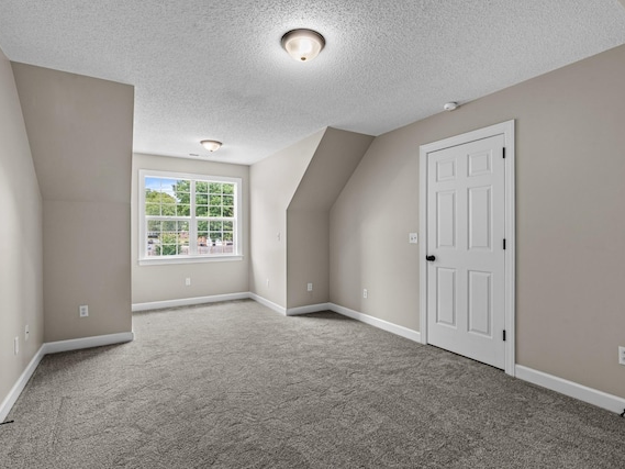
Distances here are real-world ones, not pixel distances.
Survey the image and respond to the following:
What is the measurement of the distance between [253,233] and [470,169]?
3.97 metres

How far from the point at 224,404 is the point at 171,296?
3.50 metres

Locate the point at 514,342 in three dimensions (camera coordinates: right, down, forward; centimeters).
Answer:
(174, 93, 292)

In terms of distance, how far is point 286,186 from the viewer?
5067 mm

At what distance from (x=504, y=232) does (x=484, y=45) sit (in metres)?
1.55

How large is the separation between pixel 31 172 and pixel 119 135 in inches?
32.5

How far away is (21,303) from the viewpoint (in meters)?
2.83

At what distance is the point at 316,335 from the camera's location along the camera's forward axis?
13.5 feet

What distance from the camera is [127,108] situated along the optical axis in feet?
10.4

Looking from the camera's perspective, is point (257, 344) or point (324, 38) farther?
point (257, 344)

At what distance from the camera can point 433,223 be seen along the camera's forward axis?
367 cm

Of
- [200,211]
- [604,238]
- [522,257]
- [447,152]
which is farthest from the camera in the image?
[200,211]

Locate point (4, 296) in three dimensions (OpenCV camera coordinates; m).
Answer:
(-2.15, 0.43, 2.44)

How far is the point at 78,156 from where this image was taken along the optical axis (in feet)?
11.1

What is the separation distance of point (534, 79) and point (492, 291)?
6.00 feet

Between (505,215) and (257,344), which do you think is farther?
(257,344)

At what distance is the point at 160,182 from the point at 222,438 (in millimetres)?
4525

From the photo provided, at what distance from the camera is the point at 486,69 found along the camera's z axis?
103 inches

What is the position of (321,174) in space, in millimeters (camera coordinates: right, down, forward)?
(124, -824, 4682)

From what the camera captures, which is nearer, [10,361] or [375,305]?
[10,361]

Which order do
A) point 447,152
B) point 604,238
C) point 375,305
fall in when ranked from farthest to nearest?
point 375,305
point 447,152
point 604,238

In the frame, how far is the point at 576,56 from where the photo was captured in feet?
7.99

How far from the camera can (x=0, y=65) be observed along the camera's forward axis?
7.79 ft
